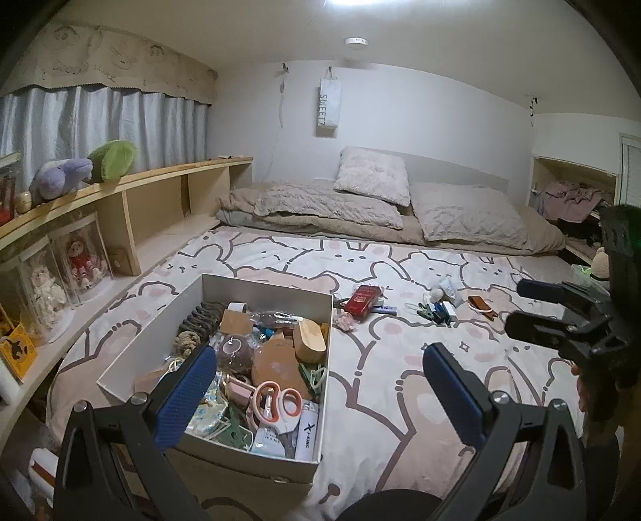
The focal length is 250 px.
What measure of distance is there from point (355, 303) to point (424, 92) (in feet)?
4.54

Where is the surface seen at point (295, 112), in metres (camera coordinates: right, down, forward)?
(-0.131, -0.958, 1.219)

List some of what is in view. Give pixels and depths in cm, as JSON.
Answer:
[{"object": "wooden block", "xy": [308, 339], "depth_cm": 34.9}, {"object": "white cardboard box", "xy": [264, 285], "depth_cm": 44.7}]

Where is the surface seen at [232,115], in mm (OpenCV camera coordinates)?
(-534, -997, 1237)

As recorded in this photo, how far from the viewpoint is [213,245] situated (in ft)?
2.81

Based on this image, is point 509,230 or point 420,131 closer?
point 509,230

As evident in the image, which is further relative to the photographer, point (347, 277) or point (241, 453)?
point (347, 277)

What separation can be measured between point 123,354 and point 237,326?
7.82 inches

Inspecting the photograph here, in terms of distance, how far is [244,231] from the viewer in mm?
1001

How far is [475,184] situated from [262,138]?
1370mm

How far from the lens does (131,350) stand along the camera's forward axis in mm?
247

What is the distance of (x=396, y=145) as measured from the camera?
4.128 feet

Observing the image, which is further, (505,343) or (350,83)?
(350,83)

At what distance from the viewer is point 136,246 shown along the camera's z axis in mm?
769

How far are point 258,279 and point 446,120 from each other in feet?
4.68

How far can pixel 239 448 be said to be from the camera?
20.9 cm

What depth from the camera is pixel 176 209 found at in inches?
42.05

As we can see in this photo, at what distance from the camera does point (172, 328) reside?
35.2 centimetres
